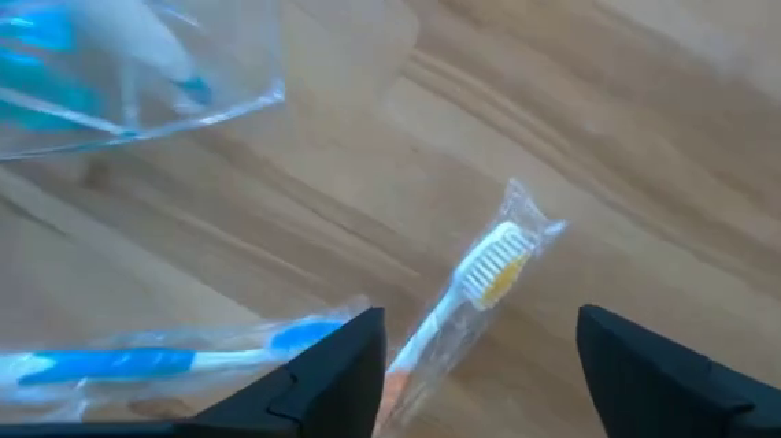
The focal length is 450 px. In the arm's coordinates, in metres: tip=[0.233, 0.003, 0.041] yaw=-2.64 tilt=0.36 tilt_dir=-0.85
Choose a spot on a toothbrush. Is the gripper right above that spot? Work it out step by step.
Toothbrush: at (491, 266)
Where the gripper would land: (488, 297)
Gap right in the picture: about 0.001 m
Gap up in the picture: about 0.011 m
Picture right, in the arm's axes = (cos(yaw), sin(yaw)) = (cos(-2.64), sin(-2.64)) = (-0.877, -0.481)
Picture up, in the arm's axes = (-sin(yaw), cos(yaw)) = (0.481, -0.877)
Move = gap right * picture right + gap up * picture up = 0.001 * (-0.877, -0.481) + 0.011 * (0.481, -0.877) = (0.004, -0.010) m
New position = tip + move = (0.233, 0.003) + (0.004, -0.010) = (0.237, -0.007) m
Length of the move = sqrt(0.004^2 + (-0.010)^2) = 0.011 m
Lined up (within 0.02 m)? 0.011 < 0.02, so yes
